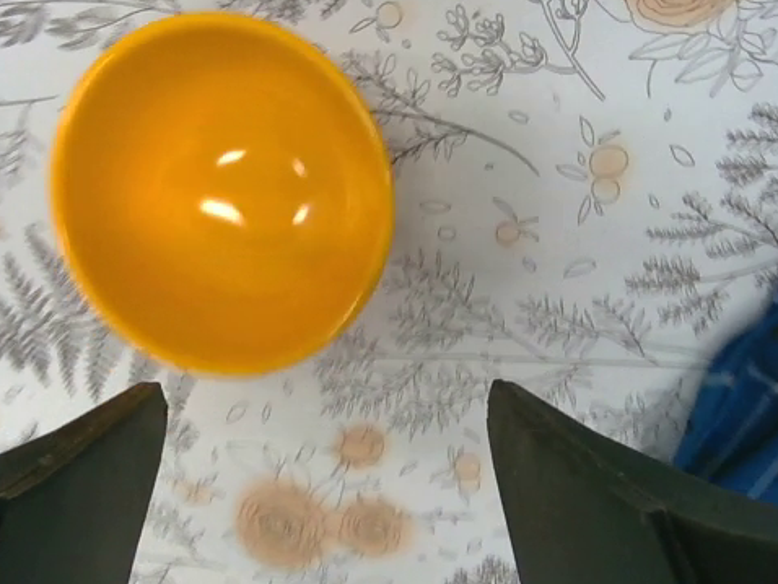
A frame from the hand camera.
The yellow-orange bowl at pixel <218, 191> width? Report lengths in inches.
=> 4.3 inches
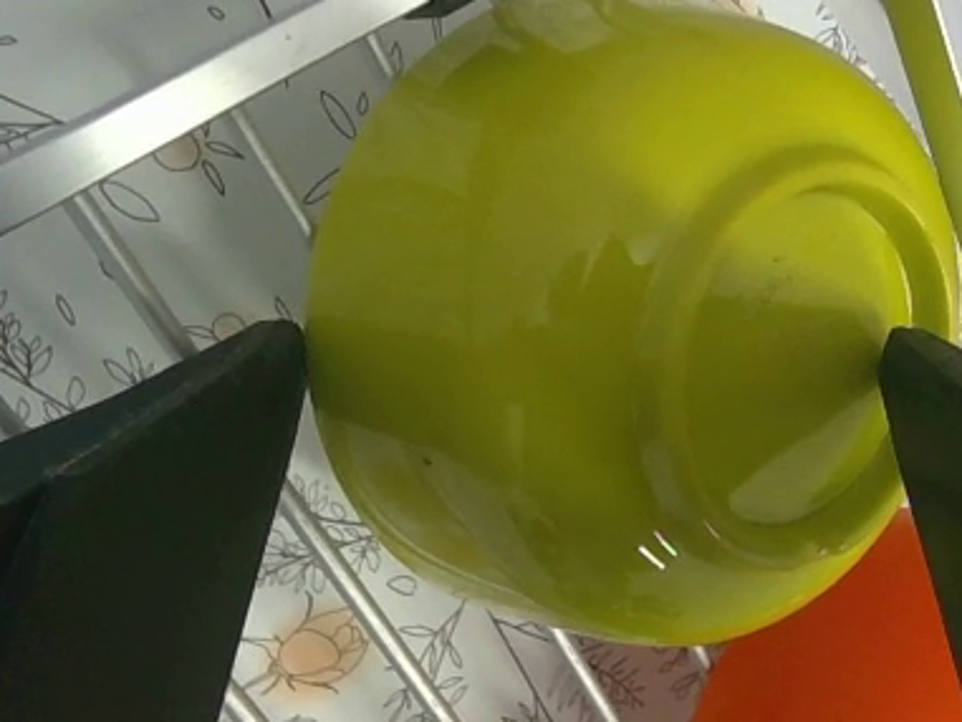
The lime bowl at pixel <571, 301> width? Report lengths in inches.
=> 3.3 inches
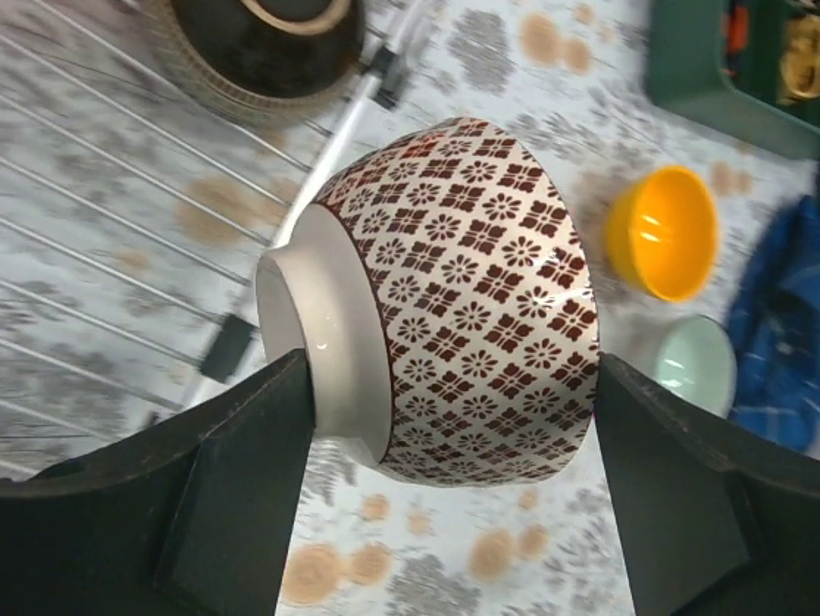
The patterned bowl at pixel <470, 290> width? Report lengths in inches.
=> 2.6 inches
